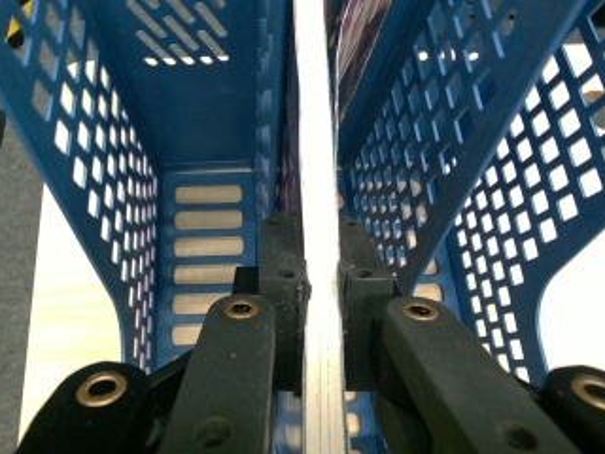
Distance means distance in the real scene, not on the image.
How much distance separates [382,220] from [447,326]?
21.8 cm

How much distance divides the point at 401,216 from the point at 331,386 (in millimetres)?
187

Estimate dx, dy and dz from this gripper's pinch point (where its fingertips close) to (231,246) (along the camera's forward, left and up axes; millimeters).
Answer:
(232, 62, -9)

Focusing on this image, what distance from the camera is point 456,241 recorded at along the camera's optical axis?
349 mm

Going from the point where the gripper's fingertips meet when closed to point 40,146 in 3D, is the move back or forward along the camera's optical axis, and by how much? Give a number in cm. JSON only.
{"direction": "forward", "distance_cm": 2.2}

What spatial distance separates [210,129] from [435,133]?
174mm

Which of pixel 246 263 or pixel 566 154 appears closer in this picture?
pixel 566 154

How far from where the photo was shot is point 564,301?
0.36m

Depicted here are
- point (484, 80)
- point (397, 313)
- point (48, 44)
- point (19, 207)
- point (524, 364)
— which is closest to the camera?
point (397, 313)

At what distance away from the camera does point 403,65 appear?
23.5 cm

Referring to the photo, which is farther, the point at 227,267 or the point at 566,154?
the point at 227,267

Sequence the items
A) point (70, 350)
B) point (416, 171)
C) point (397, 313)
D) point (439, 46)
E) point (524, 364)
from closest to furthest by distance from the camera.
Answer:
point (397, 313), point (439, 46), point (416, 171), point (524, 364), point (70, 350)

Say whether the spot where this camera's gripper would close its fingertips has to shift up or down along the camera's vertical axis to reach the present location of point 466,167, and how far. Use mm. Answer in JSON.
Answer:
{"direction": "up", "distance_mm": 33}

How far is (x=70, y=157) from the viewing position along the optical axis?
0.530ft

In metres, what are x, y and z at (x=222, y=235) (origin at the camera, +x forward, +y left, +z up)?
(0.346, 0.069, -0.007)

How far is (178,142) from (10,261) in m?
0.85

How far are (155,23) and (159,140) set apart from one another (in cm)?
11.7

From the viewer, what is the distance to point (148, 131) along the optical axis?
30.0cm

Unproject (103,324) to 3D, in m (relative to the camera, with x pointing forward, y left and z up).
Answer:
(0.313, 0.158, -0.077)

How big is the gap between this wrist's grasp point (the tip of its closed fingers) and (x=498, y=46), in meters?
0.11

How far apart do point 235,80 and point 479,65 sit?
5.90 inches

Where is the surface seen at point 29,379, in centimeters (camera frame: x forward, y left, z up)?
(29.4, 20.6, -11.5)

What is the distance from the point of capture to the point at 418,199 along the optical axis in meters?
0.23

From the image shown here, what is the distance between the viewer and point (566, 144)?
0.23 meters

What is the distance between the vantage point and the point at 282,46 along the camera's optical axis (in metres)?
0.12

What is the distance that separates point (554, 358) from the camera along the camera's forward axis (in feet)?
1.14

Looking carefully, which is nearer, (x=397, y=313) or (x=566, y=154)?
(x=397, y=313)
